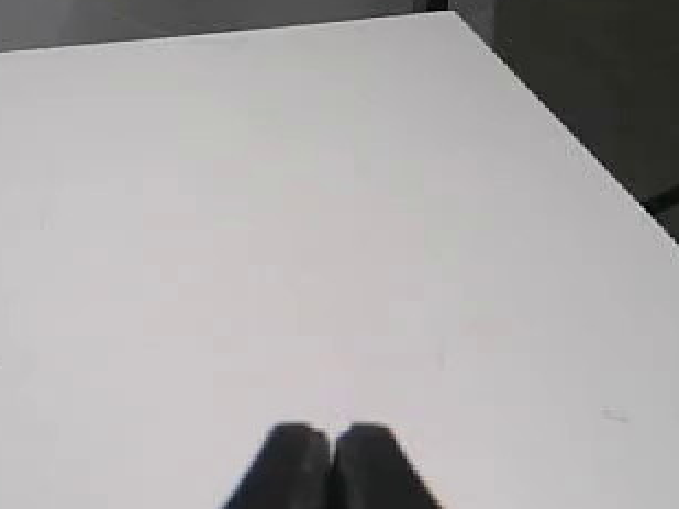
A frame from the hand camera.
### Which is the more distant of the spot at pixel (455, 325) and the spot at pixel (383, 86)?
the spot at pixel (383, 86)

### I'm trying to figure out if the spot at pixel (157, 459) or the spot at pixel (653, 253) is closer to the camera. Which?
the spot at pixel (157, 459)

### What distance separates the spot at pixel (638, 16) from the camera? Answer in mm. Roughly is fine.
2597 millimeters

### Estimate the true distance between the spot at pixel (269, 325) and the spot at pixel (27, 257). Answer in mm. Roughly is fine.
113 millimeters

### Camera-to-spot at pixel (269, 325) range? Answer in mm. Roughly is fine.
416 millimeters

### The spot at pixel (27, 257) is how far from the camera? Answer in mm. Roughly is fine.
451 millimeters

